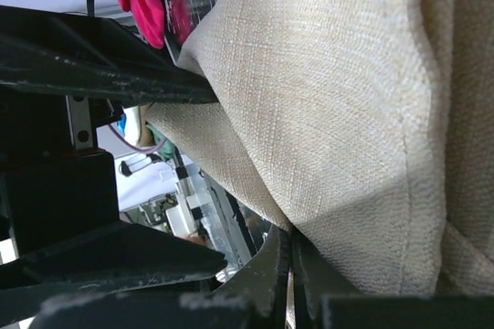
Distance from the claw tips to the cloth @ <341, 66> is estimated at 0.079 m.
